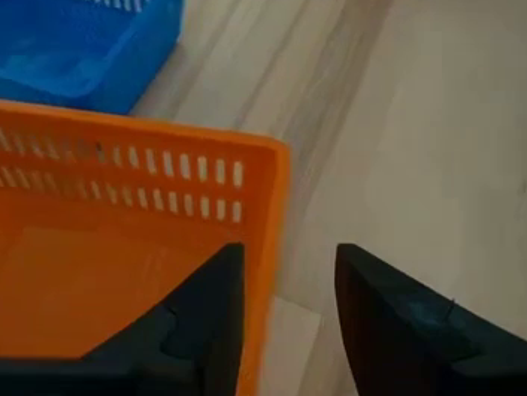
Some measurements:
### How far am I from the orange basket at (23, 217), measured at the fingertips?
16 cm, roughly.

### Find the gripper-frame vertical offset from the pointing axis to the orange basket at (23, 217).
It's 3 cm down in the gripper's frame.

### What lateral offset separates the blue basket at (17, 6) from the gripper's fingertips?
That's 16 cm to the left.

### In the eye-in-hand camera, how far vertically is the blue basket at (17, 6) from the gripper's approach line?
Target offset 6 cm up.

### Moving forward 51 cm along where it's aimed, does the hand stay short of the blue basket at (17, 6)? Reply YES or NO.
NO

